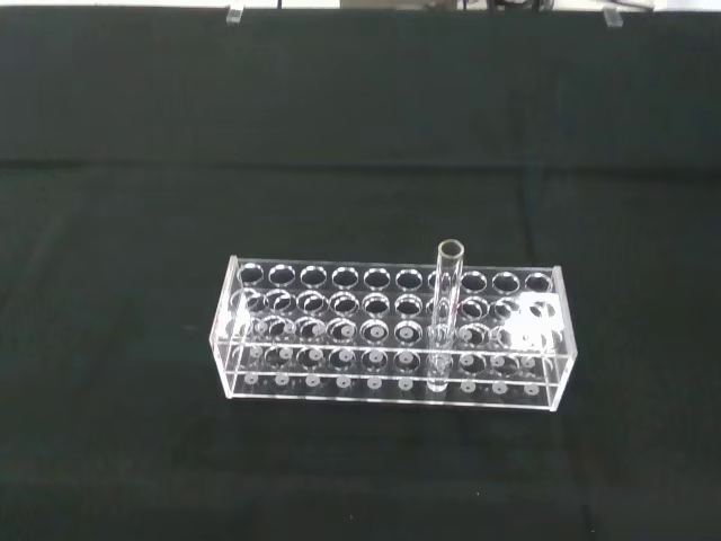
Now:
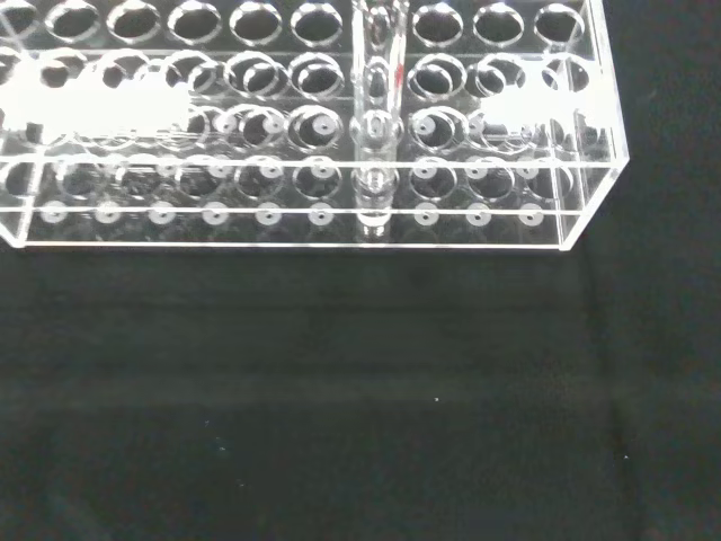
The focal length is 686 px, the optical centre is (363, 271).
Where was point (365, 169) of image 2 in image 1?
[434, 356]
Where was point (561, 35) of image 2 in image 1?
[540, 289]
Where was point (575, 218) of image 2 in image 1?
[555, 388]
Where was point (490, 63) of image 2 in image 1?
[502, 302]
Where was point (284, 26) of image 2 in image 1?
[391, 280]
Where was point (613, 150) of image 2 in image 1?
[570, 348]
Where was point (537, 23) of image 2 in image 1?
[527, 282]
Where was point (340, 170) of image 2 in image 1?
[419, 355]
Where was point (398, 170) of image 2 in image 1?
[452, 357]
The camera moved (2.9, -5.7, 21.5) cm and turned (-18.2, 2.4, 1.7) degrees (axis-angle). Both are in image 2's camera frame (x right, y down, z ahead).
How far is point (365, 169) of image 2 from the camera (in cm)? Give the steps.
Match in image 1: (434, 356)
Lens distortion: small
With the camera's turn undone = (434, 356) rotated by (18.2, -2.4, -1.7) degrees = (405, 134)
Parallax in x = 405 - 365 = 40 px
Pixels from centre = 405 - 363 = 42 px
Depth = (focal length · move right - pixels from centre · move ahead) / parallax = (686 · 2.9 - 42 · 21.5) / 40 = (1989.4 - 903) / 40 = 1086.4 / 40 = 27.2 cm
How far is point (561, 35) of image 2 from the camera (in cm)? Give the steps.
Match in image 1: (540, 289)
Lens distortion: small
With the camera's turn undone = (540, 289) rotated by (18.2, -2.4, -1.7) degrees = (514, 61)
Parallax in x = 514 - 561 = -47 px
Pixels from centre = 514 - 363 = 151 px
Depth = (focal length · move right - pixels from centre · move ahead) / parallax = (686 · 2.9 - 151 · 21.5) / (-47) = (1989.4 - 3246.5) / (-47) = -1257.1 / (-47) = 26.7 cm
